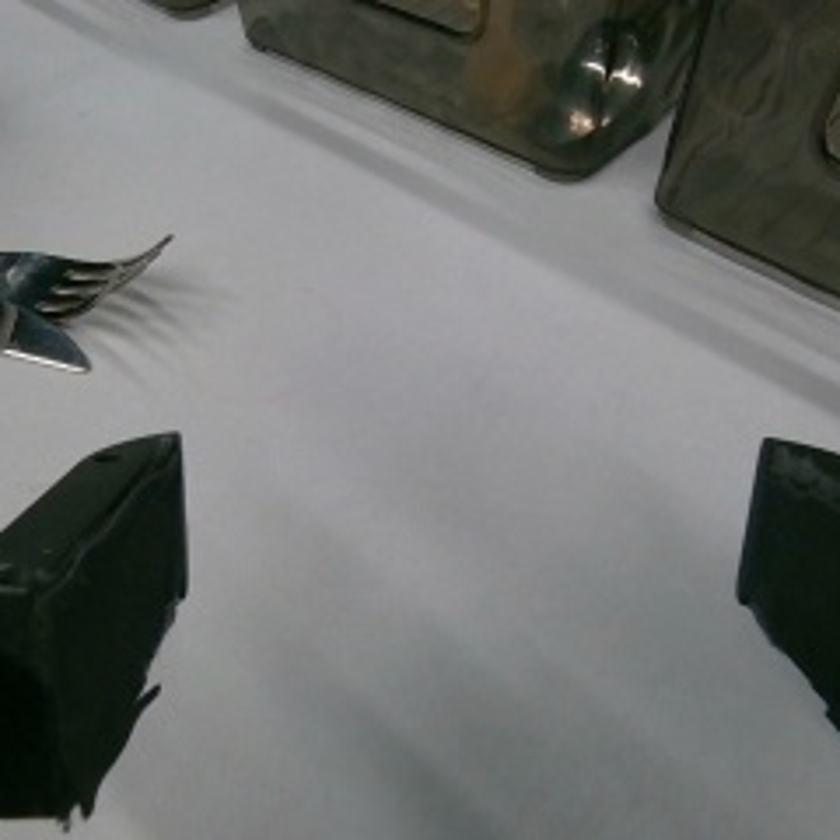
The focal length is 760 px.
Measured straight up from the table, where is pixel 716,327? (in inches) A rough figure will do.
0
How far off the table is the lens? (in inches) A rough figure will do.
5
